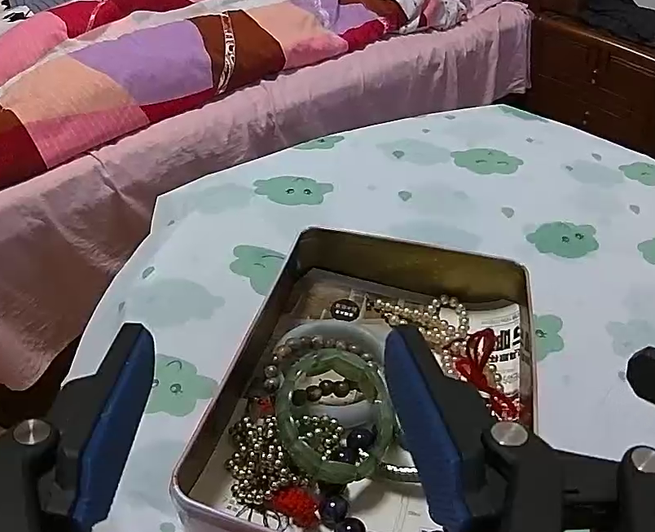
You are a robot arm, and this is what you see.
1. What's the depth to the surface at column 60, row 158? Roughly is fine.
73 cm from the camera.
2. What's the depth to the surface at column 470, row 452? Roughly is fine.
8 cm from the camera.
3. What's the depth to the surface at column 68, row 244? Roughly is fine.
75 cm from the camera.
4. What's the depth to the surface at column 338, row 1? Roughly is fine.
120 cm from the camera.
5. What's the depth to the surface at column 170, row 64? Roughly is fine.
85 cm from the camera.
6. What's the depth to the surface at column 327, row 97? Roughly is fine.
102 cm from the camera.
